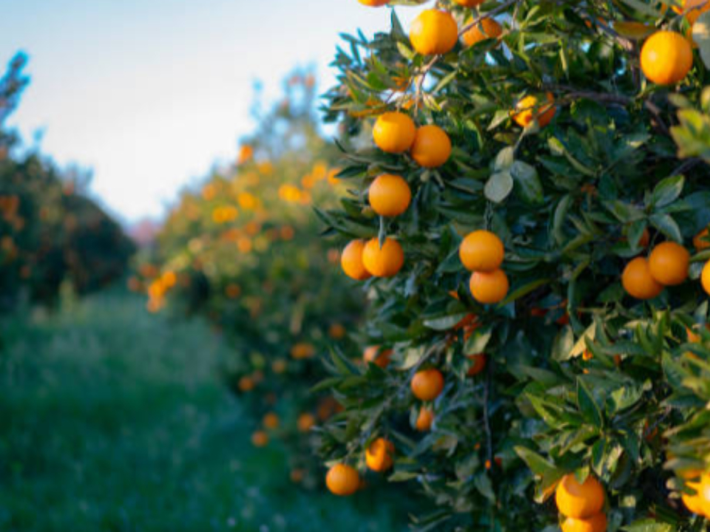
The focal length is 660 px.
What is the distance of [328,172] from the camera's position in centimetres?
430

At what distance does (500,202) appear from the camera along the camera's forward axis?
4.57ft

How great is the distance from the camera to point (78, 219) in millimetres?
11721

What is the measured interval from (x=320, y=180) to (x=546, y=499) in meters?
3.27

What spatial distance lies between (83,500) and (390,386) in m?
2.70

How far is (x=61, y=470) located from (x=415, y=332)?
11.6 ft

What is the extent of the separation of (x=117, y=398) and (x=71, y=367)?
45.7 inches

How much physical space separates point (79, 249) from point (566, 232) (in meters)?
11.9

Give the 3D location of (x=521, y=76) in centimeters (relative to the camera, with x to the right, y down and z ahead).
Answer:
(35, -39, 136)

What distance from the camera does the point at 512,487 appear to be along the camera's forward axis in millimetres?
1606

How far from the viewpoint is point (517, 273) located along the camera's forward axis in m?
1.42

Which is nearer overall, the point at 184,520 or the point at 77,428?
the point at 184,520

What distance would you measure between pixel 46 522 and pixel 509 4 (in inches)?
129

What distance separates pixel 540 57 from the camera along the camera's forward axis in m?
1.39

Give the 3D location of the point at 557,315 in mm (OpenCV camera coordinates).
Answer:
(474, 115, 1529)

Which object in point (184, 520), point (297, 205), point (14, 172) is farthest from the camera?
point (14, 172)

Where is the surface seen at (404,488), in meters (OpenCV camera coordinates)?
(0.29, 1.29, 3.83)

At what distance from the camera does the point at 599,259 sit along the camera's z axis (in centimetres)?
139

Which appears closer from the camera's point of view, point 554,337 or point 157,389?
point 554,337

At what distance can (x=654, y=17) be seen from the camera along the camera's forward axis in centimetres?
121

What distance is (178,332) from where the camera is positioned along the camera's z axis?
9368 mm

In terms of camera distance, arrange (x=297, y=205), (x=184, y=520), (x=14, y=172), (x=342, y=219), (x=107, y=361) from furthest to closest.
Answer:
1. (x=107, y=361)
2. (x=14, y=172)
3. (x=297, y=205)
4. (x=184, y=520)
5. (x=342, y=219)
